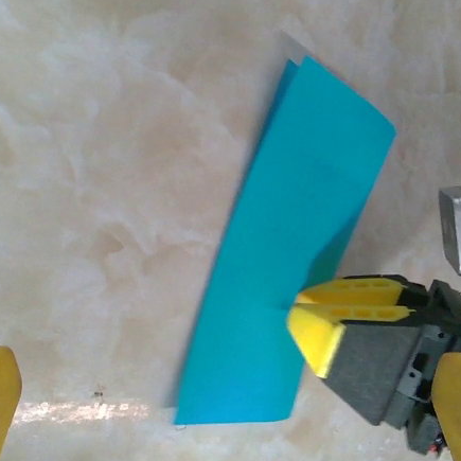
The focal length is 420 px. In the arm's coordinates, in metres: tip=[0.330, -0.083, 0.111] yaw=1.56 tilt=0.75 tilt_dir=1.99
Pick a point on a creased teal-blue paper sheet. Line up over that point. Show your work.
Creased teal-blue paper sheet: at (325, 142)
Where the gripper would land: (69, 272)
Gap right in the image ~ 0.149 m
Gap up in the image ~ 0.054 m
Image right, in the arm's axes = (cos(yaw), sin(yaw)) = (cos(1.56), sin(1.56)) = (0.011, 1.000)
Image up, in the arm's axes = (-sin(yaw), cos(yaw)) = (-1.000, 0.011)
Move = gap right * image right + gap up * image up = 0.149 * (0.011, 1.000) + 0.054 * (-1.000, 0.011) = (-0.052, 0.150) m
Goal = tip + move = (0.330, -0.083) + (-0.052, 0.150) = (0.278, 0.067) m
Length of the move = sqrt((-0.052)**2 + 0.150**2) = 0.159 m
Lined up before the move (within 0.02 m)? 0.159 >= 0.02, so no
